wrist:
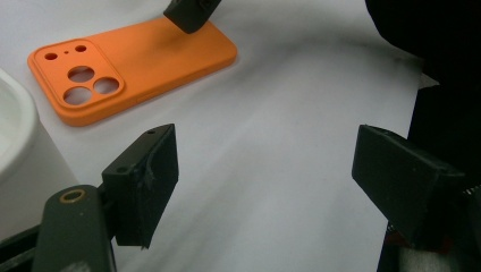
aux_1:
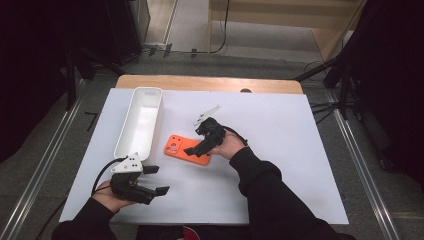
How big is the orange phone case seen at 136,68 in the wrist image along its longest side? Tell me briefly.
Around 151 mm long.
